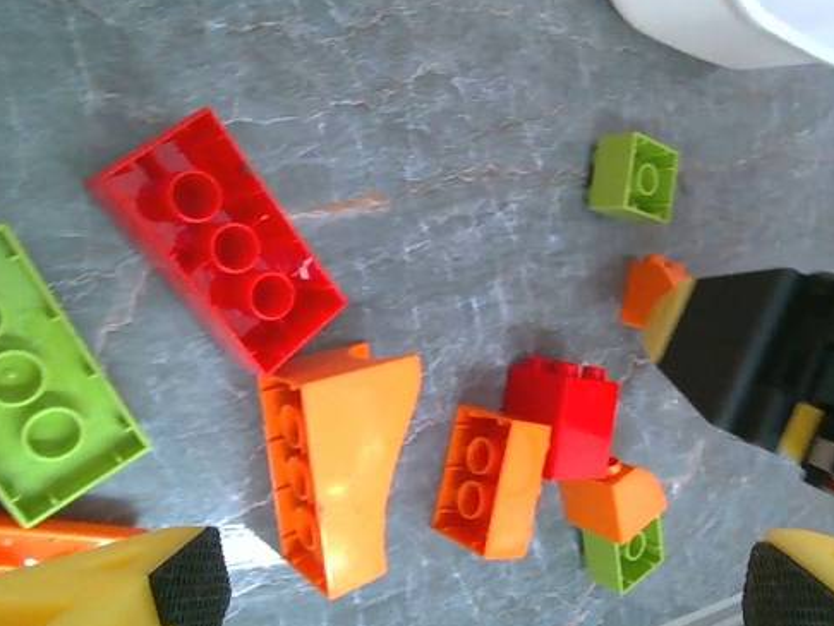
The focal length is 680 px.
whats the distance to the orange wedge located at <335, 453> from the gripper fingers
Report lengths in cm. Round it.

About 10 cm.

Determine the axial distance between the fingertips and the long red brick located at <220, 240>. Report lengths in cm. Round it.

9 cm more.

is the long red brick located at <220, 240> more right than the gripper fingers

no

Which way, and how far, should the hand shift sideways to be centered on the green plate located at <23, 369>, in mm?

From here, 107 mm to the left.

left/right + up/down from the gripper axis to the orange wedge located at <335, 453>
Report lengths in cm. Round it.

It's 4 cm to the left and 4 cm down in the gripper's frame.

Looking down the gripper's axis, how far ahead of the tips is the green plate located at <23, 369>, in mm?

62 mm more.

